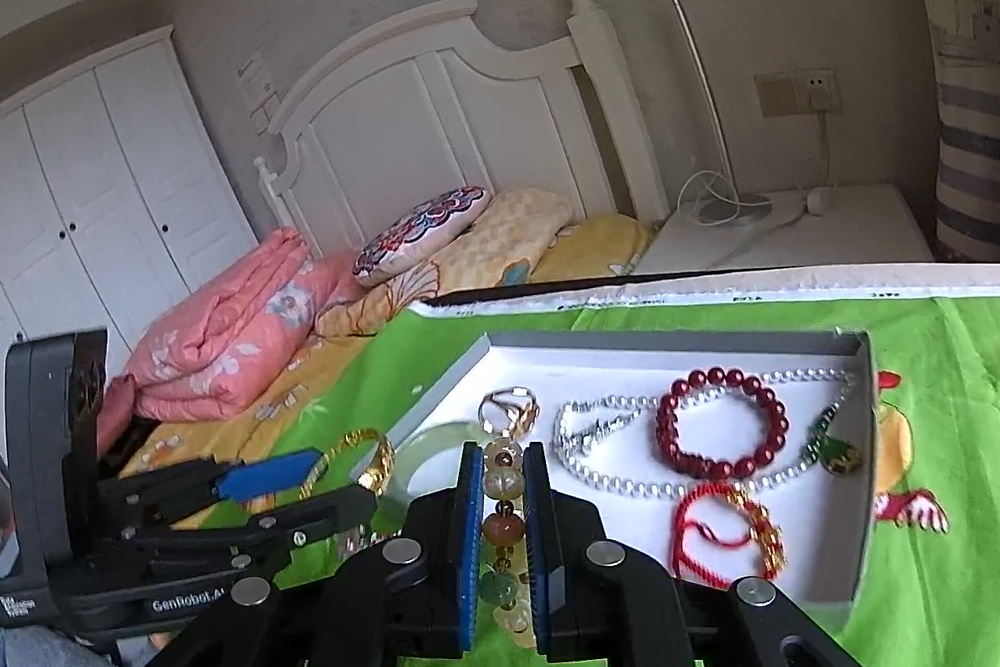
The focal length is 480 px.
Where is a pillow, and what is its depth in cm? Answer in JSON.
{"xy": [440, 220], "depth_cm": 103.0}
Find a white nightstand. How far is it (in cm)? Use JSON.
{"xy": [867, 227], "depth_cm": 61.9}
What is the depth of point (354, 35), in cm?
118.3
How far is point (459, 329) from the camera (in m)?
0.503
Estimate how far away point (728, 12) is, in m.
0.707
